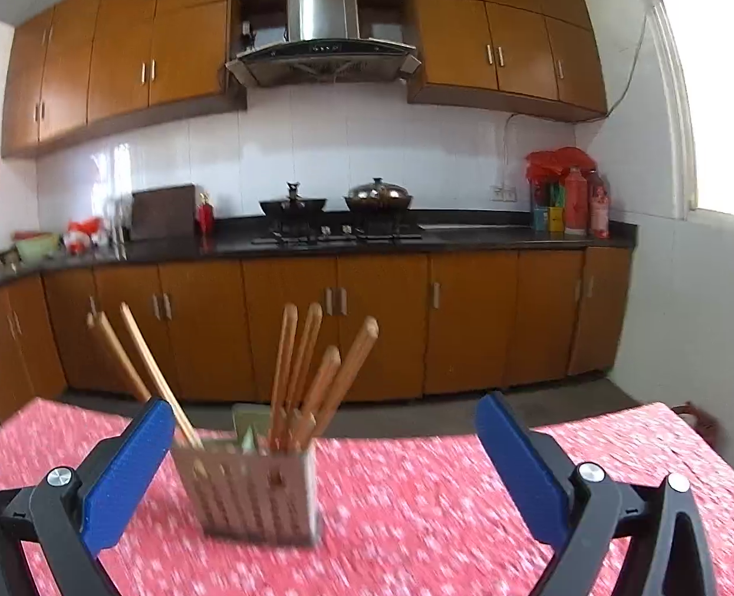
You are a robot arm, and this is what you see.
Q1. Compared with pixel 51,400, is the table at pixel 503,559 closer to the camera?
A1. yes

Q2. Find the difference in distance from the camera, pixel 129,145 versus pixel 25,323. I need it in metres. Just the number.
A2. 0.54

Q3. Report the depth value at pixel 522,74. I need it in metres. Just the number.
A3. 1.47

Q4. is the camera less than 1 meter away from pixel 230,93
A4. no

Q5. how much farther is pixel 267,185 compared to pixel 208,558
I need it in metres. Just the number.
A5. 1.59

